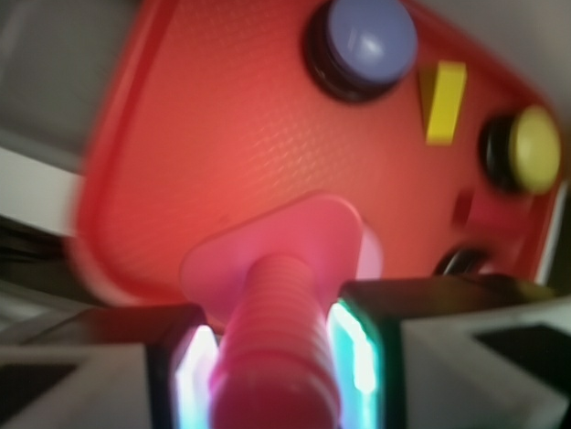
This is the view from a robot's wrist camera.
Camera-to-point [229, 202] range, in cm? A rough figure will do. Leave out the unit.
22
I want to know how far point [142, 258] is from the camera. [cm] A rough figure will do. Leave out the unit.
21
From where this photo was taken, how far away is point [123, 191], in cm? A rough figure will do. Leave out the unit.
20
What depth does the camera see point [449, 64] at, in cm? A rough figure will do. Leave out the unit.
27
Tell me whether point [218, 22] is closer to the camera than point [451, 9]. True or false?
true
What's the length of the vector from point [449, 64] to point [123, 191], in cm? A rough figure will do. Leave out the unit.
30
